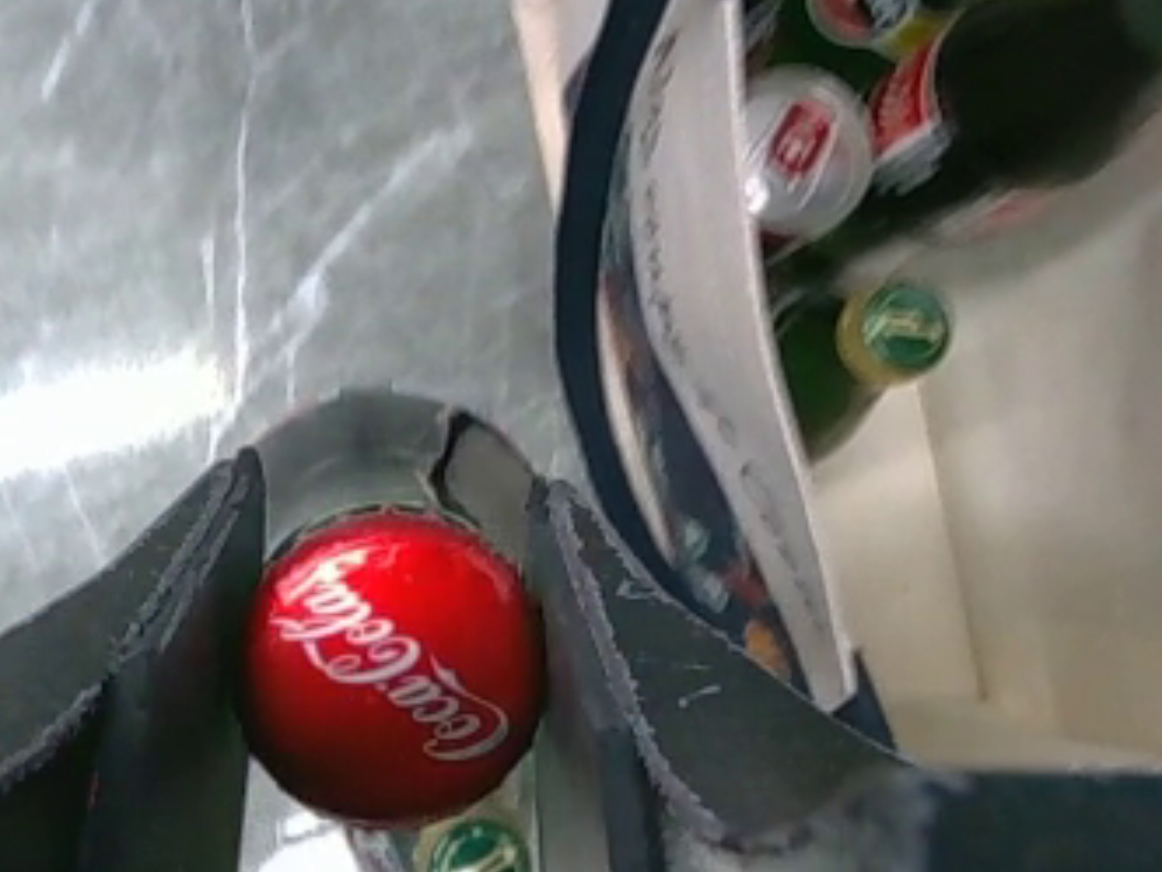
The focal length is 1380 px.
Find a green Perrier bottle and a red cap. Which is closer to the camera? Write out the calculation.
Green Perrier bottle: at (873, 341), depth ≈ 36.5 cm
Red cap: at (390, 684), depth ≈ 8.8 cm
Comparison: 8.8 < 36.5
Closer: red cap
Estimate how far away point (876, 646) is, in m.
0.539
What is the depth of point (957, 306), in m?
0.537
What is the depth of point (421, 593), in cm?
11.1
